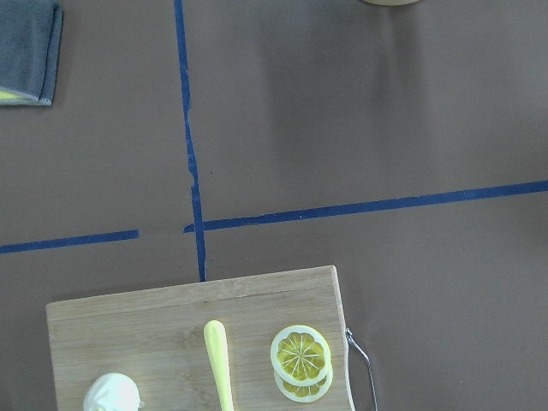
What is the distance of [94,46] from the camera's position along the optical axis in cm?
46.7

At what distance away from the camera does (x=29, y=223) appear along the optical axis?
47.7cm

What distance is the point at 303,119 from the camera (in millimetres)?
420

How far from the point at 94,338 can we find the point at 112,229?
12.2cm

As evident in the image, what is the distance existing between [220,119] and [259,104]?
0.047 metres

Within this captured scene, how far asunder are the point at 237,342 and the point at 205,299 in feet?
0.180

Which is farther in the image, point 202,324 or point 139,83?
point 139,83

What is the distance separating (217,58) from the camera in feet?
1.441

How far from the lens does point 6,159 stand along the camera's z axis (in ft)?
1.593

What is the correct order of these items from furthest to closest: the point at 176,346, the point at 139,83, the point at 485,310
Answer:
the point at 139,83
the point at 176,346
the point at 485,310

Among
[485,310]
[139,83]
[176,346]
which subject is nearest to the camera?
[485,310]

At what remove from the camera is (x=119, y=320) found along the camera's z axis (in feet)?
1.423

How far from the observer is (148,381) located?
42.5cm

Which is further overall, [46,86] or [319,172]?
[46,86]

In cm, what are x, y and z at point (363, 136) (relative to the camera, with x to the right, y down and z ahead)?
(9.1, -7.0, 40.8)

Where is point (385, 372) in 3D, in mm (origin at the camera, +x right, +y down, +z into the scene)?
(111, 168, 396)

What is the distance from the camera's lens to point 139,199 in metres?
0.452

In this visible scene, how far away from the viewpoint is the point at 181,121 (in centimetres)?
44.5

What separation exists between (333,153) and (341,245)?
95mm

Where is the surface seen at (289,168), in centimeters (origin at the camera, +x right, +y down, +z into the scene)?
(1.6, -3.8, 42.1)

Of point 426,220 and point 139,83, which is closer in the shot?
point 426,220

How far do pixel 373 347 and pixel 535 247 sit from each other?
0.598 ft

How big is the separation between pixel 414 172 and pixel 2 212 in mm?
484
